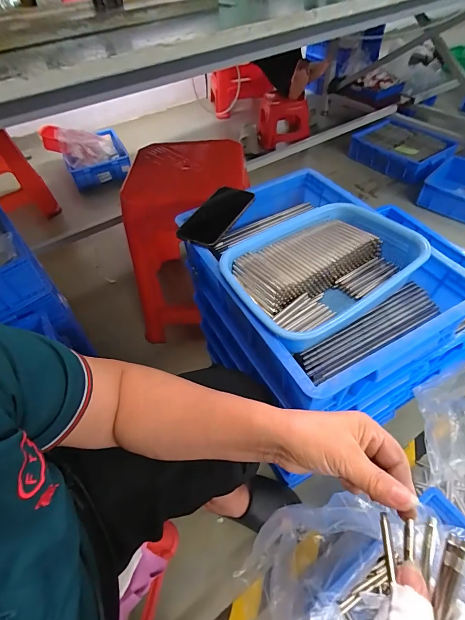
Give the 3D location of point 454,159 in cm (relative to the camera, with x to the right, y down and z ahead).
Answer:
(100.6, -68.1, 146.3)

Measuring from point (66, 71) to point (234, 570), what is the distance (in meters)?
0.868

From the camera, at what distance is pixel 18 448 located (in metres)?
0.219

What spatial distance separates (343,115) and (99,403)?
2366 mm

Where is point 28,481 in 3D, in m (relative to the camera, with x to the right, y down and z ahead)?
(-0.142, 0.119, 0.224)

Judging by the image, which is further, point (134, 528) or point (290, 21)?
point (290, 21)

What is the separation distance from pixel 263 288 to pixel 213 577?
0.605 metres

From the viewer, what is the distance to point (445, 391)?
792 mm

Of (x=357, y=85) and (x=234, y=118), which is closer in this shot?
(x=357, y=85)

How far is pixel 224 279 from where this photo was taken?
1.521ft

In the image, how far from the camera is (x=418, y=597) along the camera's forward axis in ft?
0.716

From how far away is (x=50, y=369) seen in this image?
0.274 metres

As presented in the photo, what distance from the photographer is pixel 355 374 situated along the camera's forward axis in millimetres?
372

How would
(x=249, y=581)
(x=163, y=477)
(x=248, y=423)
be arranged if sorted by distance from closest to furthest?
(x=248, y=423) < (x=163, y=477) < (x=249, y=581)

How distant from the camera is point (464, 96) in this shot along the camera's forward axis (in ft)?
6.580

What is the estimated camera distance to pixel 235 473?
40.7 cm

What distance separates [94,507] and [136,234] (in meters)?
0.566

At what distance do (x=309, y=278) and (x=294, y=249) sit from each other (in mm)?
70

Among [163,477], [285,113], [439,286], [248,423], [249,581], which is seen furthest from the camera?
[285,113]

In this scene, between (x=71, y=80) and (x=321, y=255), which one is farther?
(x=321, y=255)

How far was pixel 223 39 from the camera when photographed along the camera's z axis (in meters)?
0.483

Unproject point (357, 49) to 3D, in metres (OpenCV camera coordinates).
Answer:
(0.772, -1.614, 1.998)

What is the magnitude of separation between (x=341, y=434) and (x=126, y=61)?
1.702ft
